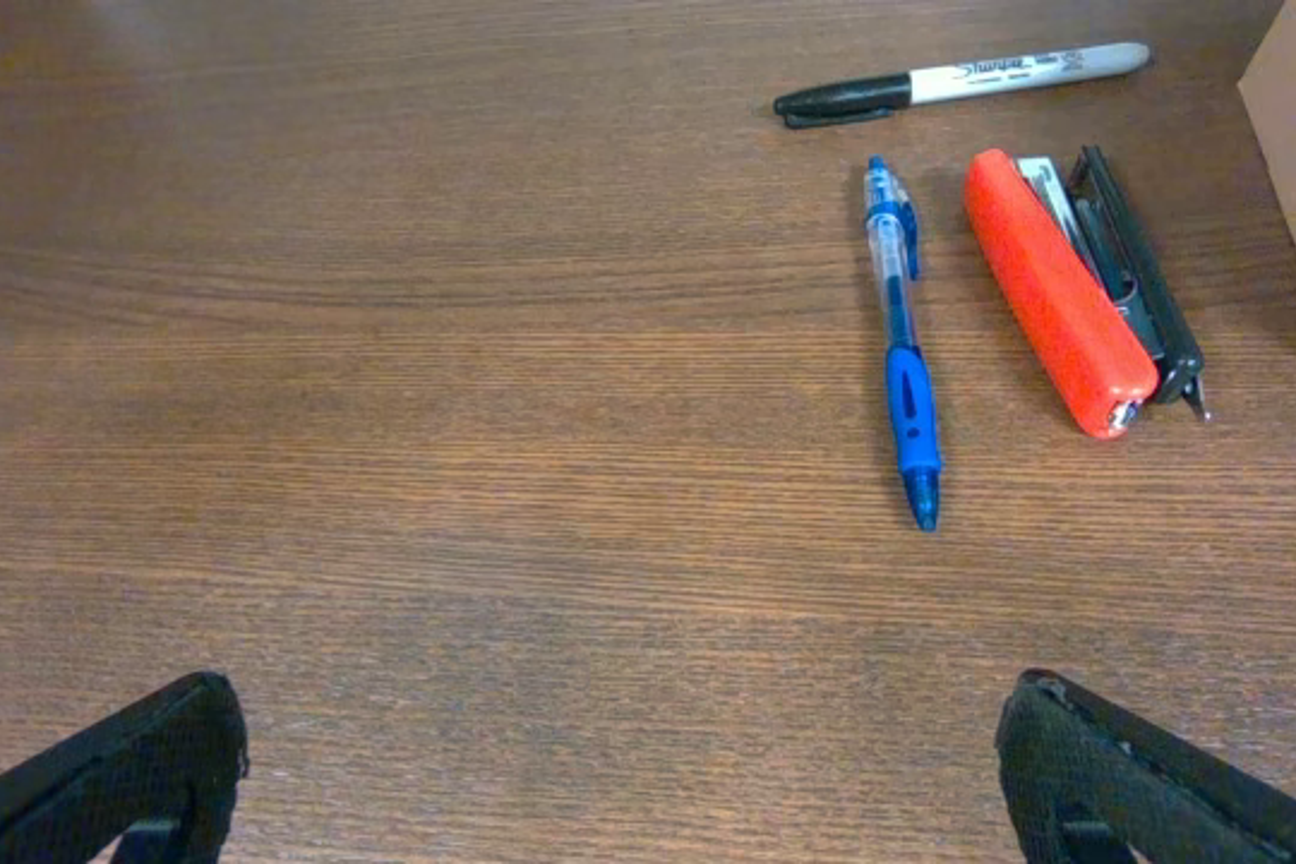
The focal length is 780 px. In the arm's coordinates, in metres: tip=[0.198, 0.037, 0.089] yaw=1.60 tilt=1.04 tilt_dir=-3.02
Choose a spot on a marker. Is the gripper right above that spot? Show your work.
Marker: at (855, 99)
Spot straight below the gripper: (695, 818)
Offset right in the image ≈ 0.071 m
Offset up in the image ≈ 0.245 m
Image right, in the arm's axes = (cos(yaw), sin(yaw)) = (cos(1.60), sin(1.60)) = (-0.029, 1.000)
Image up, in the arm's axes = (-sin(yaw), cos(yaw)) = (-1.000, -0.029)
Move = offset right × image right + offset up × image up = 0.071 × (-0.029, 1.000) + 0.245 × (-1.000, -0.029) = (-0.247, 0.064) m
Goal = tip + move = (0.198, 0.037) + (-0.247, 0.064) = (-0.049, 0.101) m
Distance to move = √((-0.247)² + 0.064²) = 0.255 m
Lined up (within 0.02 m)? 0.255 ≥ 0.02, so no
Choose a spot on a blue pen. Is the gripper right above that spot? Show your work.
Blue pen: at (894, 214)
Spot straight below the gripper: (695, 818)
Offset right in the image ≈ 0.074 m
Offset up in the image ≈ 0.180 m
Image right, in the arm's axes = (cos(yaw), sin(yaw)) = (cos(1.60), sin(1.60)) = (-0.029, 1.000)
Image up, in the arm's axes = (-sin(yaw), cos(yaw)) = (-1.000, -0.029)
Move = offset right × image right + offset up × image up = 0.074 × (-0.029, 1.000) + 0.180 × (-1.000, -0.029) = (-0.182, 0.069) m
Goal = tip + move = (0.198, 0.037) + (-0.182, 0.069) = (0.016, 0.106) m
Distance to move = √((-0.182)² + 0.069²) = 0.195 m
Lined up (within 0.02 m)? 0.195 ≥ 0.02, so no
